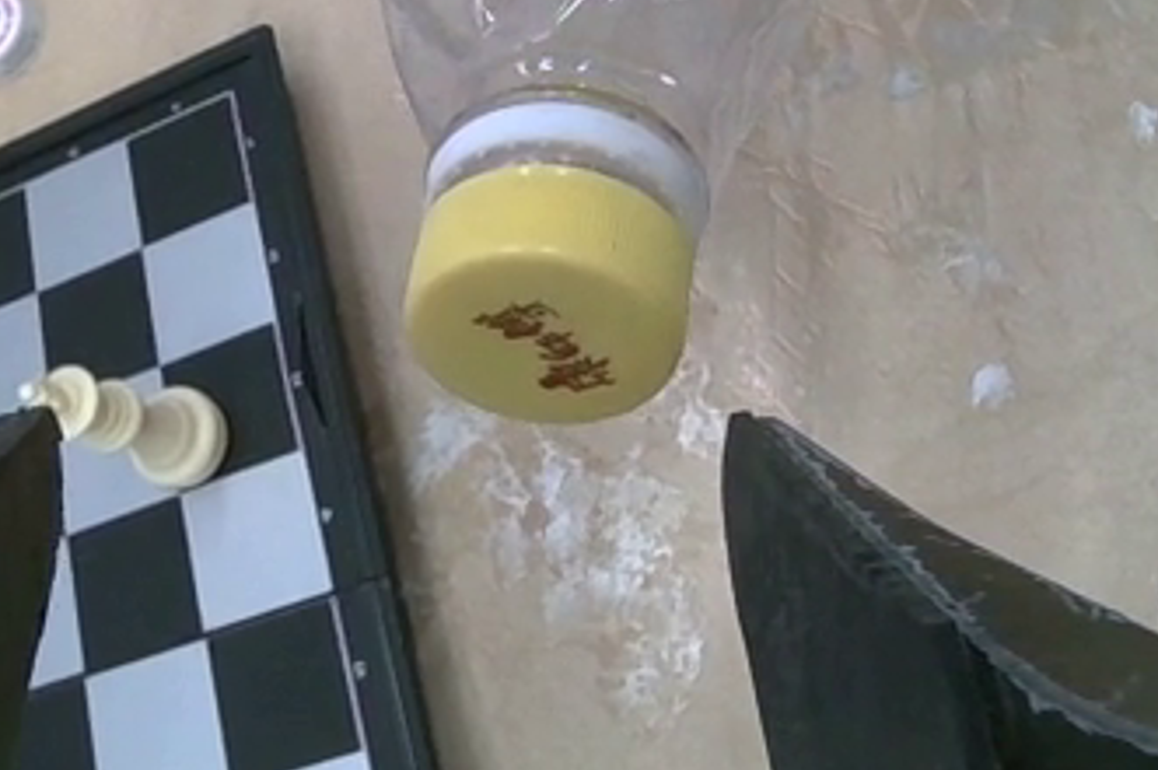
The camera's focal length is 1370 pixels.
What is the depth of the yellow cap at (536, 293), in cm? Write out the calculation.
True size ≈ 2.8 cm
Endpoints: (412, 282), (687, 307)
Apparent size = sqrt((687 - 412)^2 + (307 - 282)^2) = 276 px
Distance from the camera = focal length * true size / apparent size = 1370 * 2.8 / 276 = 13.9 cm
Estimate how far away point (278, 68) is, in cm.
37.9
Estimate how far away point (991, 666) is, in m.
0.082
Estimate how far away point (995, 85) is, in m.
0.323
